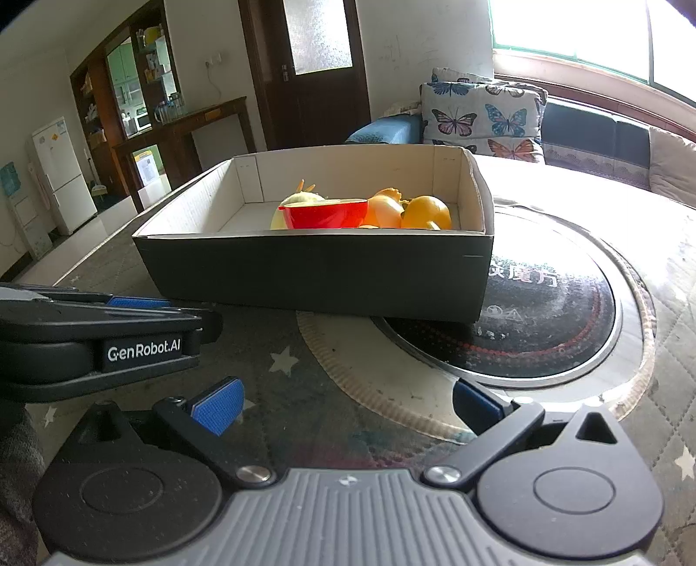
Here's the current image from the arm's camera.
Distance of the spot at pixel (289, 250) from the lens, in mm?
approximately 188 mm
What's the range from the camera to the spot at pixel (554, 287), in mm?
approximately 223 mm
Pick the nearer of the spot at pixel (545, 305) and the spot at pixel (510, 85).
the spot at pixel (545, 305)
Using depth, how far is the spot at pixel (130, 345) from the spot at pixel (501, 99), in mm?
approximately 1638 mm
As seen in the photo, which lies farther from the camera: the spot at pixel (130, 345) or the spot at pixel (229, 51)?
the spot at pixel (229, 51)
Please compute the straight-line distance between the spot at pixel (289, 250) and the spot at pixel (229, 51). (Unit: mm)
approximately 2585 mm
So how far is the spot at pixel (554, 287) from the spot at pixel (545, 305), in mm?
approximately 28 mm
